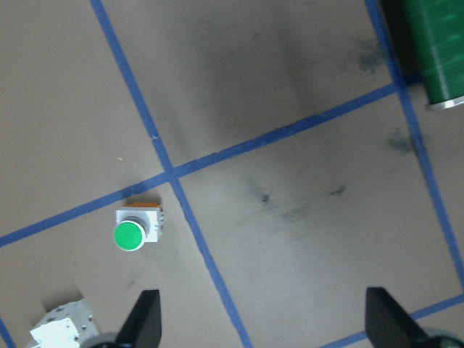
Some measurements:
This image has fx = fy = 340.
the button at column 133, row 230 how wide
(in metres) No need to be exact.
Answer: 0.03 metres
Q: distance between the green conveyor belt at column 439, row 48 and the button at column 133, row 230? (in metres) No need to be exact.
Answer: 0.30 metres
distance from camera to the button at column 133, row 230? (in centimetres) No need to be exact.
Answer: 31 centimetres
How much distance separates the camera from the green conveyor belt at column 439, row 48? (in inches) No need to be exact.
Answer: 10 inches
